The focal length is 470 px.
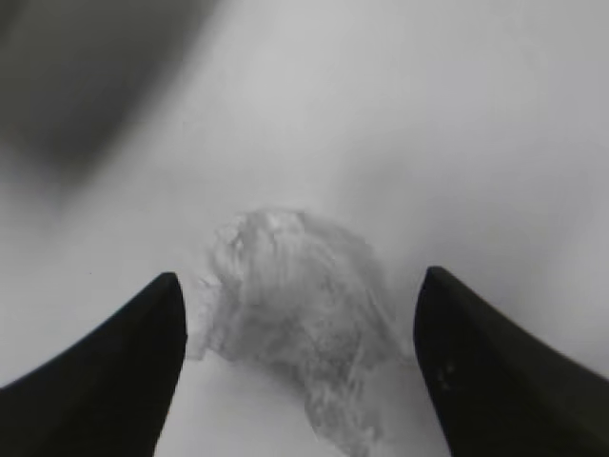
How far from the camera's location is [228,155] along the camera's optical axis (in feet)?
0.595

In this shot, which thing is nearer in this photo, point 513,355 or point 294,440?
point 513,355

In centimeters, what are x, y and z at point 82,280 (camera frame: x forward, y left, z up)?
(19.5, 9.3, -2.9)

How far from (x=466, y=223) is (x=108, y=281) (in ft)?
0.472

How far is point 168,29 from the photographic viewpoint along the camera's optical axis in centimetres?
18.0

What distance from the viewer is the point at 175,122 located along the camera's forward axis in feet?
0.601

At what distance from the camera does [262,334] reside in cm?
18.4

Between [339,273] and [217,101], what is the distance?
0.266ft

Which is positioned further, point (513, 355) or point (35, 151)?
point (35, 151)

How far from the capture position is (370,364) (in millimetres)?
179

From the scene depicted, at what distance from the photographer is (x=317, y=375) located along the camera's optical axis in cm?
17.9

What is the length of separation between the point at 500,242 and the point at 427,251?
0.026 m

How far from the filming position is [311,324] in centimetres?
18.1

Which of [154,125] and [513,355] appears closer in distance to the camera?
[513,355]

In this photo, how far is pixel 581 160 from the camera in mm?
165

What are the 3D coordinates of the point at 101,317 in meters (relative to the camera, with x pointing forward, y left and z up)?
(0.196, 0.086, -0.044)

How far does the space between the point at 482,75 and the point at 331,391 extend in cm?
13.0
